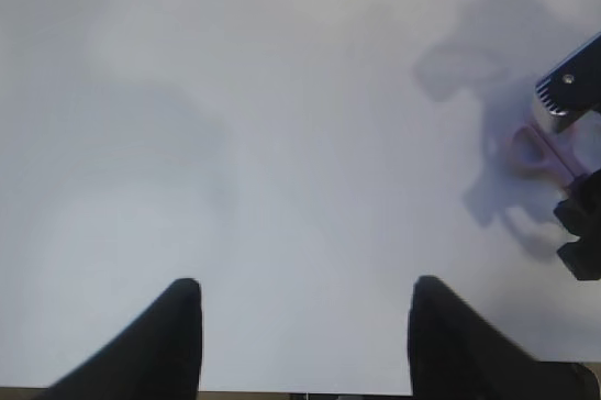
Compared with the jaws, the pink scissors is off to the right.
